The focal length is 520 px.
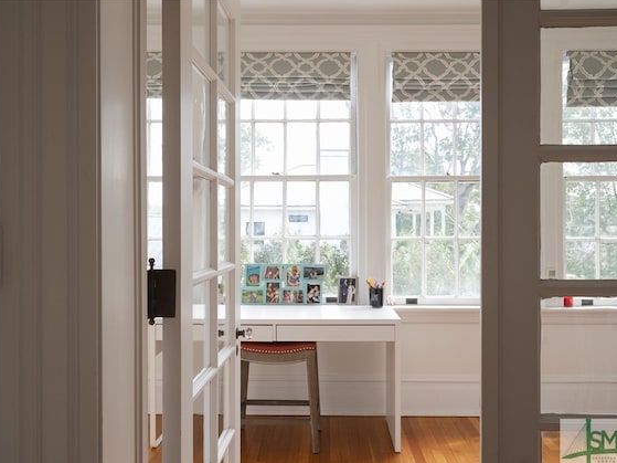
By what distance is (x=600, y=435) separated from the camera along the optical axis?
1139mm

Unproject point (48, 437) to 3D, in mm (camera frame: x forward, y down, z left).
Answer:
(919, 356, 451)

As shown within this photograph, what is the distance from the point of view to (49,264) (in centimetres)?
92

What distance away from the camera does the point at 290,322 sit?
3187mm

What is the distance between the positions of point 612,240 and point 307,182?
113 inches

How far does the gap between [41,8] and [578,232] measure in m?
1.16

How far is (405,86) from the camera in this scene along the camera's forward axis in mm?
3744

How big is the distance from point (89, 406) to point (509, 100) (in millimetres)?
1037

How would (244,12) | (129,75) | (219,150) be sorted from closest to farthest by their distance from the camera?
1. (129,75)
2. (219,150)
3. (244,12)

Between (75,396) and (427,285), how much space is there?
3.18m

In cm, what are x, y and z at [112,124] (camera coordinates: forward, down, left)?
(97, -20, 36)

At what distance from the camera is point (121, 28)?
1013mm

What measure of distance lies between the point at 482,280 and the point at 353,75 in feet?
9.55

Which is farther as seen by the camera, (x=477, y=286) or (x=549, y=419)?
(x=477, y=286)

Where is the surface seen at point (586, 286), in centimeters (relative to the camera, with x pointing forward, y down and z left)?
(113, 12, -61)

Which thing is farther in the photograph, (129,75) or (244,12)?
(244,12)

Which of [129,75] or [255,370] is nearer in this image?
[129,75]

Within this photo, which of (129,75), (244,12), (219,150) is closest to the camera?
(129,75)

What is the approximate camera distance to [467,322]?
3.69 m

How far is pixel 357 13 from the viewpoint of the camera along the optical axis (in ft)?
12.2

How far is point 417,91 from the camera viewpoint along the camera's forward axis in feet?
12.3

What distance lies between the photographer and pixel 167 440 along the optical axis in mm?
1195

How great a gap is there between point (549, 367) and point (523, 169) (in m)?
0.44
